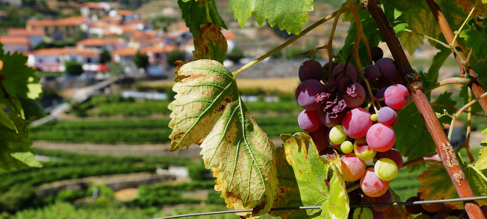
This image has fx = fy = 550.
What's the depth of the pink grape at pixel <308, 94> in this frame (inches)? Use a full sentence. From the viewpoint of this photo, the pink grape at pixel <308, 94> is 13.3 inches away.
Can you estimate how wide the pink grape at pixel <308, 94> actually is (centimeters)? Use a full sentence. The pink grape at pixel <308, 94> measures 1.8 centimeters across.
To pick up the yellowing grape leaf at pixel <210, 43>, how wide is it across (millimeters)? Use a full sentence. The breadth of the yellowing grape leaf at pixel <210, 43> is about 23 millimeters.
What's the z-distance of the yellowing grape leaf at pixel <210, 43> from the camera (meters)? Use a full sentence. Relative to the camera, the yellowing grape leaf at pixel <210, 43> sits at a depth of 0.358 meters.
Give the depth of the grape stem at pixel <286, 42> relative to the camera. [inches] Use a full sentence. The grape stem at pixel <286, 42> appears at a camera distance of 13.2 inches.
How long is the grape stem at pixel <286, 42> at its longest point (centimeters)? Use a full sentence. The estimate for the length of the grape stem at pixel <286, 42> is 7.8 centimeters.
